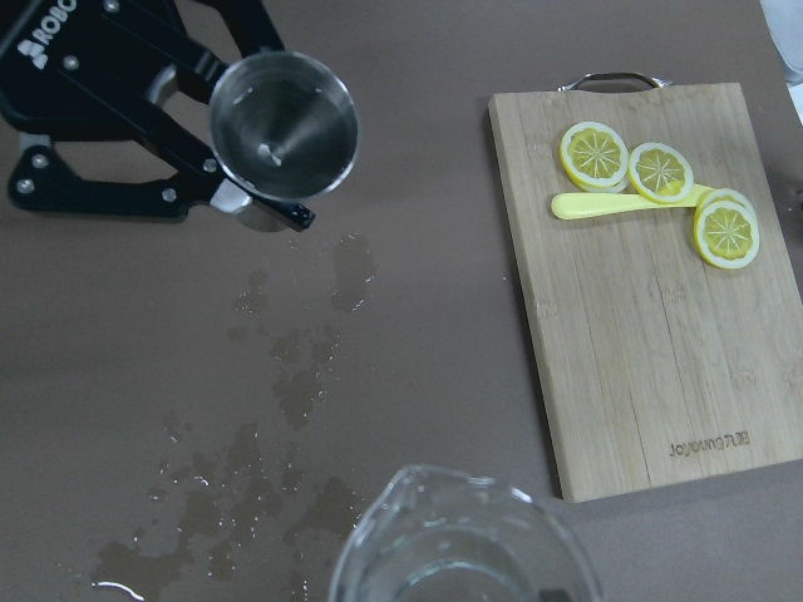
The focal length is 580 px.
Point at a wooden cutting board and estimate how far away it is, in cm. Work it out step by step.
Location: (670, 354)
Edge pixels: (623, 94), (696, 477)
Apparent size = √((696 − 623)² + (477 − 94)²) = 390 px
True size ≈ 32.0 cm
Distance from the camera = focal length × true size / apparent size = 580 × 32.0 / 390 = 47.6 cm
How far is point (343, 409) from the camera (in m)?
0.424
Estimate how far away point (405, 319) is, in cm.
44.7
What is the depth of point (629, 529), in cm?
44.0
